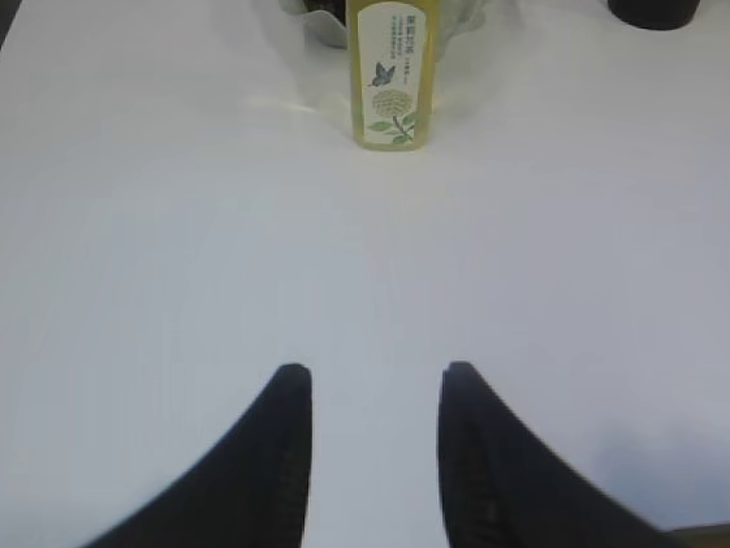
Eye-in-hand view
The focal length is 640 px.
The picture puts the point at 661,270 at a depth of 42.4 cm.
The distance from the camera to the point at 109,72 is 55.6 cm.
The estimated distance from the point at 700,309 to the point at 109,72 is 49.9 cm.
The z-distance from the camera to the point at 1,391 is 38.2 cm.
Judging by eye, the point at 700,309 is 40.7 cm from the camera.
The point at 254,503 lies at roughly 7.6 cm from the camera.
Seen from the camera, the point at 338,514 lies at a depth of 33.9 cm.
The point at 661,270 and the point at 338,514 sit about 25.8 cm from each other.
